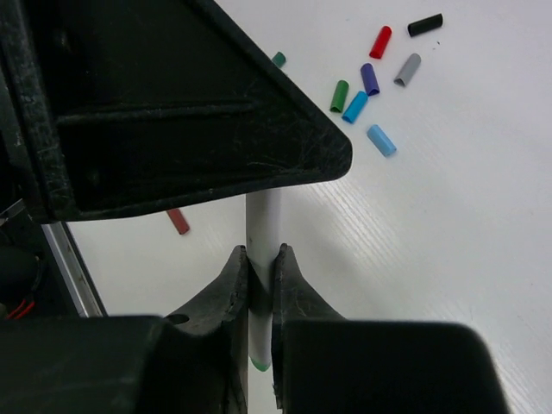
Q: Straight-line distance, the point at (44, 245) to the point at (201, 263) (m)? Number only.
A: 0.193
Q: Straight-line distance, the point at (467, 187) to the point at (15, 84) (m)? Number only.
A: 0.310
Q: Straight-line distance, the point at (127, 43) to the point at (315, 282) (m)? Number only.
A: 0.258
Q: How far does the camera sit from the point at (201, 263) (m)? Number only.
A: 0.335
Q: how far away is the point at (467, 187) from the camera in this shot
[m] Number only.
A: 0.290
